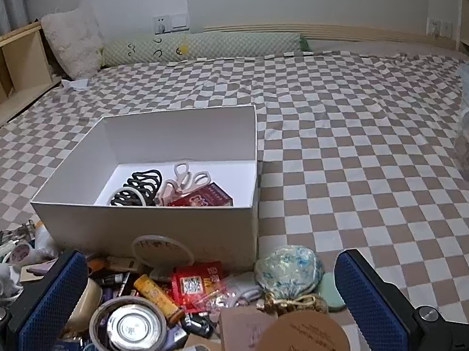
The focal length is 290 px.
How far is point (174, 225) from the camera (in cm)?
32.3
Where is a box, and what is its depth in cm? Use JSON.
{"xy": [216, 140], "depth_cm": 55.1}
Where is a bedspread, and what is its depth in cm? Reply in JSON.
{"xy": [355, 134], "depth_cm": 59.7}
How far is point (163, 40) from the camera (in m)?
1.18
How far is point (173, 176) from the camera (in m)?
0.55
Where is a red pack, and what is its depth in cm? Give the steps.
Position in the image: (196, 281)
Edges: (172, 291), (216, 285)
Span in pixels = sqrt((216 - 172)^2 + (291 - 285)^2) = 44 px
Actual span ≈ 5.4 cm
Depth = focal length * actual span / span in pixels = 290 * 5.4 / 44 = 35.6 cm
